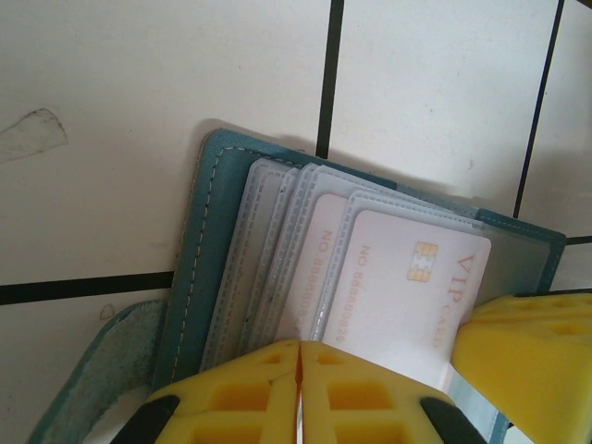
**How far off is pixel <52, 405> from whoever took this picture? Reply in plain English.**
Its depth is about 7.7 centimeters.

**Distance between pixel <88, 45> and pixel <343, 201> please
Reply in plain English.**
The distance is about 6.1 centimeters.

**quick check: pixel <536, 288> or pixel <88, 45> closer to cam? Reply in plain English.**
It looks like pixel <88, 45> is nearer.

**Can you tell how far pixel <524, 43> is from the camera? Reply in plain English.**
Around 13.0 centimeters.

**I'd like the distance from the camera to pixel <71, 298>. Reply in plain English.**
It's roughly 7.5 centimeters from the lens.

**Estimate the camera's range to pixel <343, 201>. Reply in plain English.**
Maybe 8.9 centimeters.

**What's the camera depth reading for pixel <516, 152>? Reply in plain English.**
The camera is 14.2 centimeters from pixel <516, 152>.

